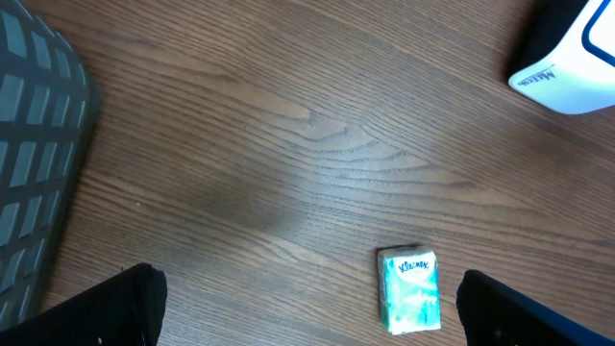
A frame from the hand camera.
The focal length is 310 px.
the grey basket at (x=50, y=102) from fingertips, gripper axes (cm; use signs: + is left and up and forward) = [+15.4, +3.0, +11.4]
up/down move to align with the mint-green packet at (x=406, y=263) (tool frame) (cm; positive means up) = -12.7
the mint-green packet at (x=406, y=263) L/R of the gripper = right
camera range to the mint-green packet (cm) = 28.5
